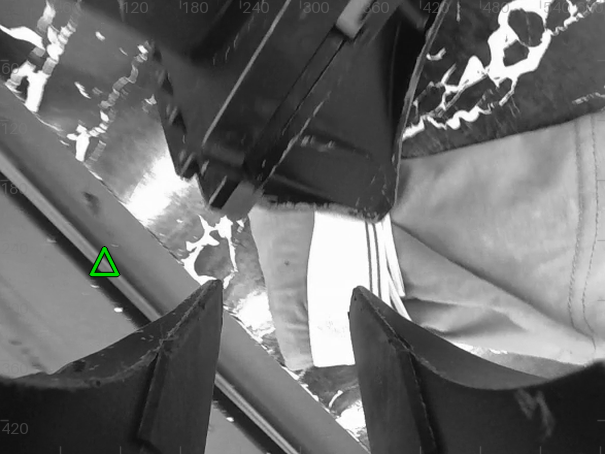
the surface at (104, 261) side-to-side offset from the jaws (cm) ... left 10
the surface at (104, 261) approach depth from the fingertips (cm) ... 5
